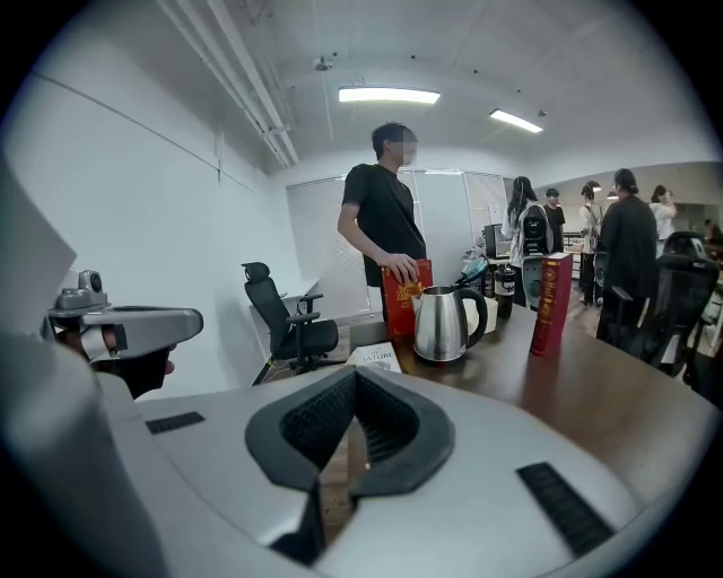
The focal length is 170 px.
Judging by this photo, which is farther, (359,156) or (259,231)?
(359,156)

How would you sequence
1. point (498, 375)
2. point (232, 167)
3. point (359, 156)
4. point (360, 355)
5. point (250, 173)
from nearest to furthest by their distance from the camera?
point (498, 375) < point (360, 355) < point (232, 167) < point (250, 173) < point (359, 156)

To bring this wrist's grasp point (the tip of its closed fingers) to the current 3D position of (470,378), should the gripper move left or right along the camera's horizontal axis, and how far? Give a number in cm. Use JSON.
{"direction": "right", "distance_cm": 28.4}

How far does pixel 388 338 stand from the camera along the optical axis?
0.626 meters

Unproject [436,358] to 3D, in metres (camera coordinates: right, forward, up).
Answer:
(0.212, 0.422, -0.204)

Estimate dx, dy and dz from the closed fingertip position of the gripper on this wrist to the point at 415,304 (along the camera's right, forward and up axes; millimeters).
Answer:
(166, 363, -4)

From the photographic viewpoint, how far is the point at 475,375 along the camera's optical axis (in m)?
0.355

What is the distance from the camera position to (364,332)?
70.2cm

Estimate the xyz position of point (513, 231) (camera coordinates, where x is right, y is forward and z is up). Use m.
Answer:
(1.452, 1.249, 0.490)

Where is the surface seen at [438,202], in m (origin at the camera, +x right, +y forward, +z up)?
(1.447, 2.766, 1.478)

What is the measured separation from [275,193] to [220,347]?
8.114 ft

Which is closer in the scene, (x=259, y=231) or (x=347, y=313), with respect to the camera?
(x=259, y=231)

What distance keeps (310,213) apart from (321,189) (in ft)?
1.505

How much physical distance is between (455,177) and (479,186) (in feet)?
1.939

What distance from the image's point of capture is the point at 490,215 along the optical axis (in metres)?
2.861

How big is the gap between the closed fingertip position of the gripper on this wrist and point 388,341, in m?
0.529

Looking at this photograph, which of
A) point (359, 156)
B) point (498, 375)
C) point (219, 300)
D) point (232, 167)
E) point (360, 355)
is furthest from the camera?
point (359, 156)

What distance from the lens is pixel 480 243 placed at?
2.935 meters

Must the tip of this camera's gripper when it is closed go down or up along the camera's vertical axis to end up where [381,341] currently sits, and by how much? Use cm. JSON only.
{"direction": "down", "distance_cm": 16.0}

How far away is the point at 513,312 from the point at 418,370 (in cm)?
54.9

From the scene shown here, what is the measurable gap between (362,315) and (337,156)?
2.778 m

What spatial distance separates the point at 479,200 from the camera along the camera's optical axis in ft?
9.210

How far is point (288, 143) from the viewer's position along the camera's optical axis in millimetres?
1851

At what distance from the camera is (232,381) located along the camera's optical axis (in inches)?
42.87

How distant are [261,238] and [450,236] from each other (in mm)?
3104

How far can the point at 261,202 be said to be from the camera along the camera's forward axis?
2.168 metres

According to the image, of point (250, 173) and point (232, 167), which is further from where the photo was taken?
point (250, 173)
